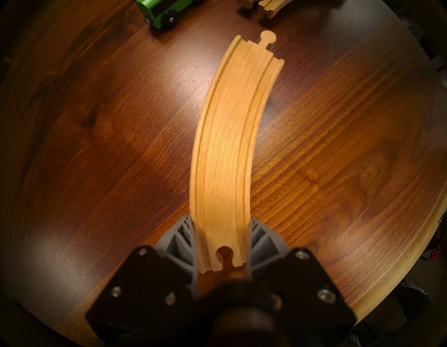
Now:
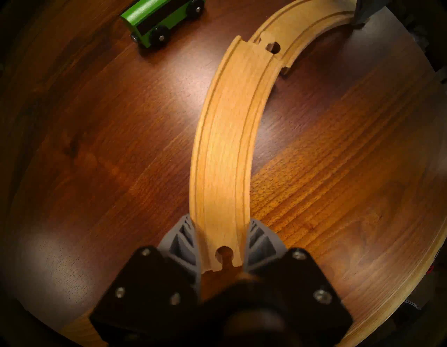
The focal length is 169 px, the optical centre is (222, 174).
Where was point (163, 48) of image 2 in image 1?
[172, 29]
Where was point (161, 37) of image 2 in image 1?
[171, 19]
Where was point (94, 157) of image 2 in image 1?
[112, 125]
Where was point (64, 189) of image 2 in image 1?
[82, 158]
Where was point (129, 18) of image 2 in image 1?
[144, 2]
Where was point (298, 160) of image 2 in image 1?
[297, 119]
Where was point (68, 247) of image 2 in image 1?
[84, 215]
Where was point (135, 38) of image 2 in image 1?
[148, 20]
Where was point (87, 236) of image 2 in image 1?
[104, 200]
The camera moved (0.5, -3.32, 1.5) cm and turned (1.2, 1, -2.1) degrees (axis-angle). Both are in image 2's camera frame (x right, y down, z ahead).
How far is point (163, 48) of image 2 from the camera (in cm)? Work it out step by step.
Match in image 1: (172, 29)
Lens distortion: too large to triangulate
Depth ≈ 13.6 cm
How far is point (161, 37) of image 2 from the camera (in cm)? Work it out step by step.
Match in image 1: (171, 19)
Lens distortion: too large to triangulate
Depth ≈ 12.5 cm
